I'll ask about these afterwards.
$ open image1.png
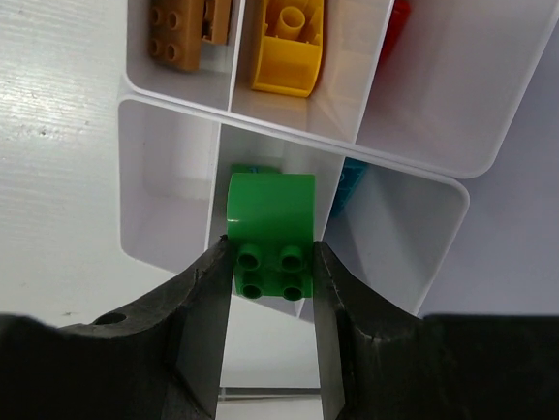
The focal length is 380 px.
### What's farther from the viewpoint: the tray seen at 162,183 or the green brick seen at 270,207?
Probably the tray.

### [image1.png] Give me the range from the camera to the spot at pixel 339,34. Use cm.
18.0 cm or so.

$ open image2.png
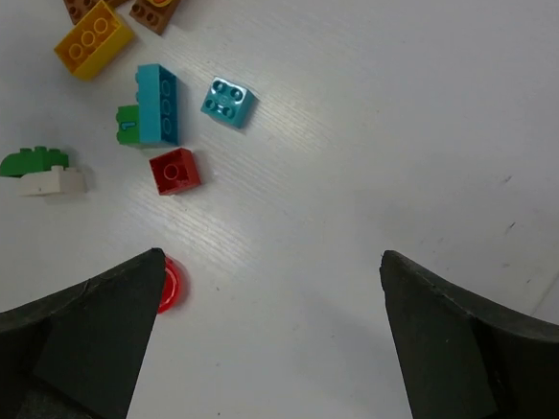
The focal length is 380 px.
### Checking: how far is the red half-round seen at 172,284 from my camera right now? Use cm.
The depth is 32.9 cm.

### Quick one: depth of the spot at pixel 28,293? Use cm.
Depth: 37.1 cm.

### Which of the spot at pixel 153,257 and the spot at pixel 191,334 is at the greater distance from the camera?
I'd go with the spot at pixel 191,334.

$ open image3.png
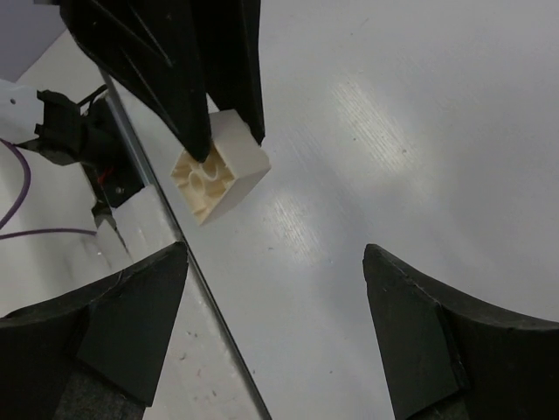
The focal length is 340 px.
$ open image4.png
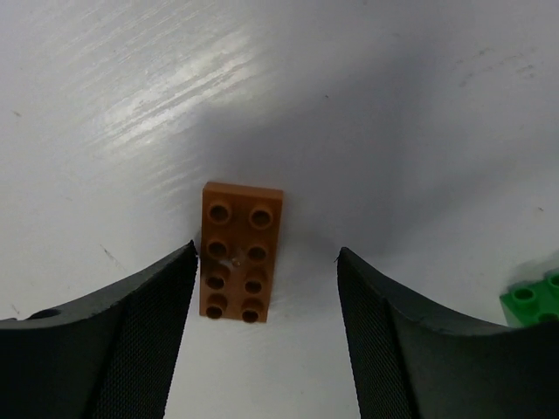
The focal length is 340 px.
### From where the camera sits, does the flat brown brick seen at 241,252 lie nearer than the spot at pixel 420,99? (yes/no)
No

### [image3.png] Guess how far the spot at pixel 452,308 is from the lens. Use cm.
The spot at pixel 452,308 sits about 7.8 cm away.

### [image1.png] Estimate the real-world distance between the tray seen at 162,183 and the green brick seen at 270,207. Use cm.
I'd say 15.2 cm.

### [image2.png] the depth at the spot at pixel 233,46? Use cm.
Roughly 32.3 cm from the viewpoint.

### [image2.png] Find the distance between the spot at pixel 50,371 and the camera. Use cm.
Approximately 8.0 cm.

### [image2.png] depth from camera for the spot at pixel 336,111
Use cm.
I'd estimate 30.7 cm.

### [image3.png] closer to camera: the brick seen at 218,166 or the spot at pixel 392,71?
The brick seen at 218,166 is in front.

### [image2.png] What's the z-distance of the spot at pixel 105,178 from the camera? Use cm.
Looks like 35.1 cm.

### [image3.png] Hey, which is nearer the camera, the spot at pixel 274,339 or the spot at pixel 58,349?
The spot at pixel 58,349 is nearer.

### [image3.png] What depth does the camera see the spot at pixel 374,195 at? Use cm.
41.9 cm from the camera.

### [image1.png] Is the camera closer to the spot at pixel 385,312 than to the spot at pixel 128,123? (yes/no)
Yes

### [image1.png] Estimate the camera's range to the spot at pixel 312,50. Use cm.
19.0 cm or so.

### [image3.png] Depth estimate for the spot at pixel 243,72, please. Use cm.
The spot at pixel 243,72 sits about 14.7 cm away.

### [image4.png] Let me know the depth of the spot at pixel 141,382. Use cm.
Roughly 9.4 cm.

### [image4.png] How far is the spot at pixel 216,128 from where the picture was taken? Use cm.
13.0 cm, roughly.

